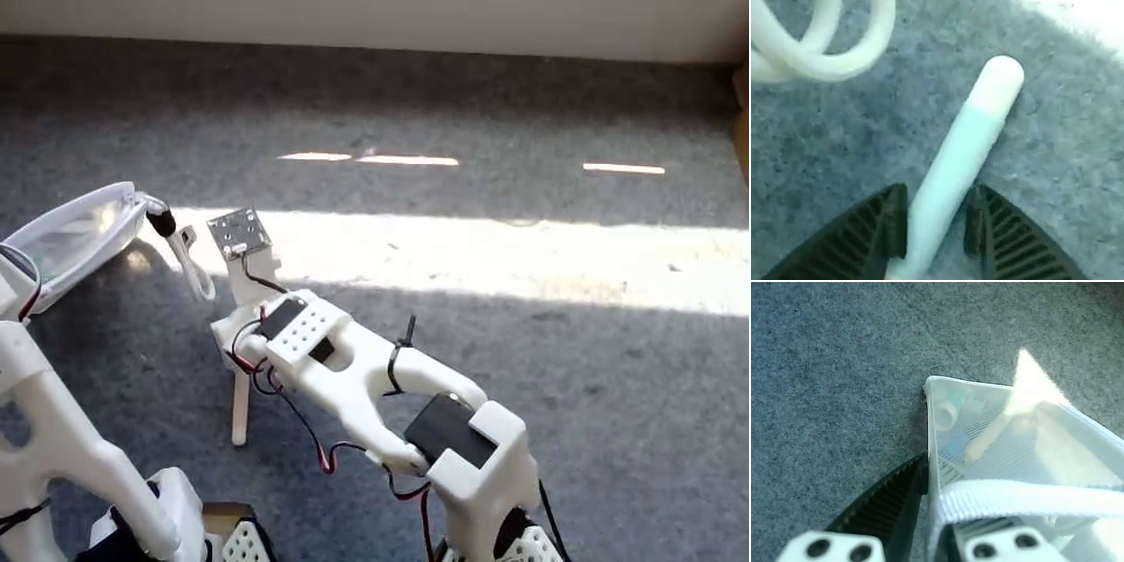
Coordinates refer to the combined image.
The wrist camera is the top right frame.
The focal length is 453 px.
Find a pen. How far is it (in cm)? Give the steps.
Location: (954, 164)
Endpoints: (916, 193), (955, 214)
Size in pixels = √((955 − 916)² + (214 − 193)²) = 44 px
Actual size ≈ 1.2 cm
Depth = focal length × actual size / size in pixels = 453 × 1.2 / 44 = 12.4 cm
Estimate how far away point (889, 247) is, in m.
0.11
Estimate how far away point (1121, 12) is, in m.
0.12
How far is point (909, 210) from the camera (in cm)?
12.4
